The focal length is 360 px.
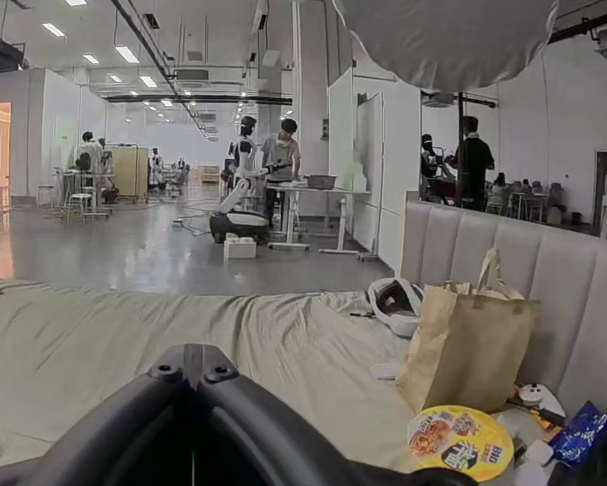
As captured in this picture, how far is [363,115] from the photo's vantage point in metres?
4.27

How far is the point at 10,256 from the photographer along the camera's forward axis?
9.043ft

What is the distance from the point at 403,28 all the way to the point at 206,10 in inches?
277.83

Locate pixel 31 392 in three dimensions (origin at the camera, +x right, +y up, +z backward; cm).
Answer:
(-48.2, -30.7, -50.6)

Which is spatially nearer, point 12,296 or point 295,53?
point 12,296

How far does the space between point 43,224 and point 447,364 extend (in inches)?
217.40

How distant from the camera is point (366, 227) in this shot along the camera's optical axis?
4.24 m

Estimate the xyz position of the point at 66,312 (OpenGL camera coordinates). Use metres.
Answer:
(-0.668, -0.223, -0.874)

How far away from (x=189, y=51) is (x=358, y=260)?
5718 mm

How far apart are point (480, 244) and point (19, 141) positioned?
7.49 metres

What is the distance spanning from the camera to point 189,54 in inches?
259.07

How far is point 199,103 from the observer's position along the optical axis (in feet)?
21.41

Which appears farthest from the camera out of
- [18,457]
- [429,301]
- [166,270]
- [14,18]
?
[14,18]

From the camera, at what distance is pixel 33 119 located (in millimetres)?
5182

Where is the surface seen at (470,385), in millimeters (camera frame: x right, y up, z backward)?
(334, -269, -632)

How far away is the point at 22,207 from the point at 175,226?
343.4cm

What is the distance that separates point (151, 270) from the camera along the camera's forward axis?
3.05 meters

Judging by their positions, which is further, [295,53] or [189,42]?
[189,42]

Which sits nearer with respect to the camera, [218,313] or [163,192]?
[218,313]

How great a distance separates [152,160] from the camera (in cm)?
635.1

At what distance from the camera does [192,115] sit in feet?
21.32

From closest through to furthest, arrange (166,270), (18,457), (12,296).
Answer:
(18,457), (12,296), (166,270)

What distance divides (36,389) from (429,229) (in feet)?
3.78
